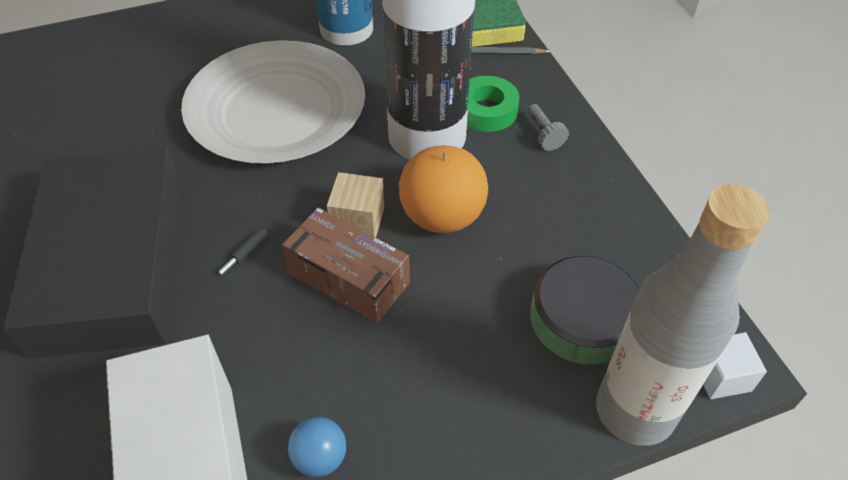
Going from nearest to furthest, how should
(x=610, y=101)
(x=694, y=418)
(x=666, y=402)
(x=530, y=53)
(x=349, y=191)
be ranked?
(x=666, y=402) < (x=694, y=418) < (x=349, y=191) < (x=530, y=53) < (x=610, y=101)

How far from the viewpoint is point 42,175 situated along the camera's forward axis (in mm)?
648

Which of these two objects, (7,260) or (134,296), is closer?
(134,296)

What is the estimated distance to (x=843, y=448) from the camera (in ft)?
5.008

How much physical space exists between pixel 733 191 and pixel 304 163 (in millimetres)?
430

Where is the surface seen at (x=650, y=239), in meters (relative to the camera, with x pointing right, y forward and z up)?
(0.199, 0.667, 0.000)

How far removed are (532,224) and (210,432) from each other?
0.336 metres

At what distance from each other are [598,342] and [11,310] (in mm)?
436

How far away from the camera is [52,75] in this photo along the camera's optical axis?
2.618ft

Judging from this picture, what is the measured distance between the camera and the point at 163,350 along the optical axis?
19.81 inches

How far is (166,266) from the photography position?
626mm

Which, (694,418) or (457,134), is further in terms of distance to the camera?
(457,134)

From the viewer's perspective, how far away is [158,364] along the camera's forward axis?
497mm

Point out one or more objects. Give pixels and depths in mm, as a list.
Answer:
- box [347,264]: 599 mm
- cube [358,201]: 641 mm

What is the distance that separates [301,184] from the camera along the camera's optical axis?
0.705 m

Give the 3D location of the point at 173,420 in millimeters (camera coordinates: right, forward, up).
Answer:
(-156, 473, -112)

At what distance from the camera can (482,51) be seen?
819mm

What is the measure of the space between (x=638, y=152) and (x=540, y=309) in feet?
5.118
